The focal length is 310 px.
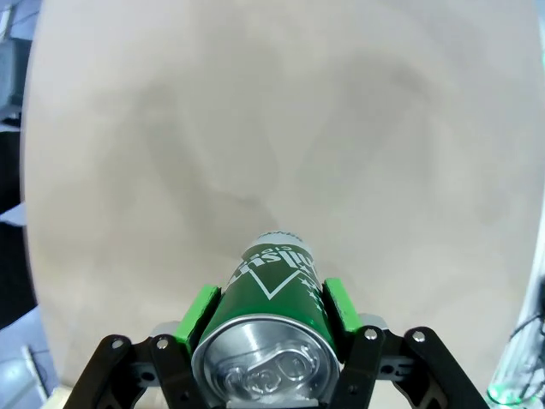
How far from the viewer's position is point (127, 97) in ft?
0.843

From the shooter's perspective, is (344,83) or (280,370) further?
(344,83)

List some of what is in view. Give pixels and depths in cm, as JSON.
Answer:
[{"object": "can", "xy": [275, 278], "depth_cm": 12.3}]

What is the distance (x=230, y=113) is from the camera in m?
0.258

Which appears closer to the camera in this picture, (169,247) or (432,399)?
(432,399)

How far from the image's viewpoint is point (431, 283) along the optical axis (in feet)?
0.908

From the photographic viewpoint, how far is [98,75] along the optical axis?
0.832 ft

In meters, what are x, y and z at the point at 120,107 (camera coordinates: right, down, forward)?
(-0.142, -0.091, 0.258)

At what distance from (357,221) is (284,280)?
164mm

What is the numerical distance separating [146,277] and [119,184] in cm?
9.4

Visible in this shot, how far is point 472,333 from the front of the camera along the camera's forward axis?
0.935 ft

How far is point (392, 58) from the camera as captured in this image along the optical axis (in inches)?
9.68

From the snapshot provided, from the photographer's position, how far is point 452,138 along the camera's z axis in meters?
0.255

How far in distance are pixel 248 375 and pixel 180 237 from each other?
20.1cm

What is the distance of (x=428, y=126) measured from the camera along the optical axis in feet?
0.834

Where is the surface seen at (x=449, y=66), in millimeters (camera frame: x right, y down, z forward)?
(170, -133, 244)

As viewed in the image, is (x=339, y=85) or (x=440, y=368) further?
(x=339, y=85)

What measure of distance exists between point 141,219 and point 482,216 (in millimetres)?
335
